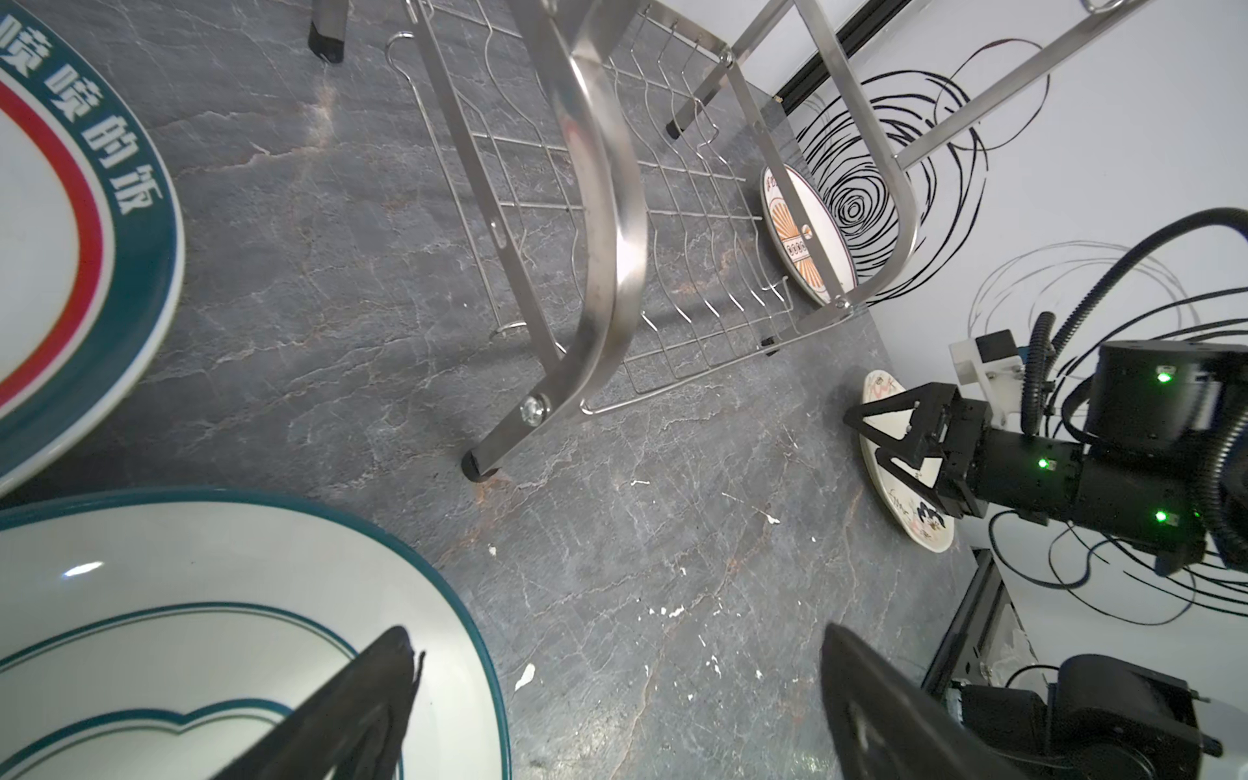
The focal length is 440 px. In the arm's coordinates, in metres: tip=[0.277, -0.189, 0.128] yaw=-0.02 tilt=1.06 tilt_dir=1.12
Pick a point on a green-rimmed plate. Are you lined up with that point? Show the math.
Green-rimmed plate: pixel (188, 605)
Going straight down, the gripper lands at: (459, 638)
Offset right in the image ≈ -0.082 m
Offset up in the image ≈ 0.009 m
Image right, in the arm's axes = (cos(yaw), sin(yaw)) = (cos(-0.02), sin(-0.02)) = (1.000, -0.020)
Image up, in the arm's axes = (-sin(yaw), cos(yaw)) = (0.020, 1.000)
Move = offset right * image right + offset up * image up = -0.082 * (1.000, -0.020) + 0.009 * (0.020, 1.000) = (-0.082, 0.011) m
Goal = tip + move = (0.277, -0.189) + (-0.082, 0.011) = (0.195, -0.178) m
Distance to move = sqrt((-0.082)^2 + 0.011^2) = 0.083 m
Lined up (within 0.02 m)? 0.083 >= 0.02, so no
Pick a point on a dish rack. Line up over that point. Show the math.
Dish rack: pixel (608, 174)
Going straight down, the gripper lands at: (459, 638)
Offset right in the image ≈ -0.023 m, after correcting for the viewing angle (in raw pixels, the point is right of the landing spot)
Offset up in the image ≈ 0.095 m
Image right, in the arm's axes = (cos(yaw), sin(yaw)) = (cos(-0.02), sin(-0.02)) = (1.000, -0.020)
Image up, in the arm's axes = (-sin(yaw), cos(yaw)) = (0.020, 1.000)
Move = offset right * image right + offset up * image up = -0.023 * (1.000, -0.020) + 0.095 * (0.020, 1.000) = (-0.021, 0.095) m
Goal = tip + move = (0.277, -0.189) + (-0.021, 0.095) = (0.256, -0.094) m
Distance to move = sqrt((-0.021)^2 + 0.095^2) = 0.097 m
Lined up before the move (within 0.02 m)? 0.097 >= 0.02, so no
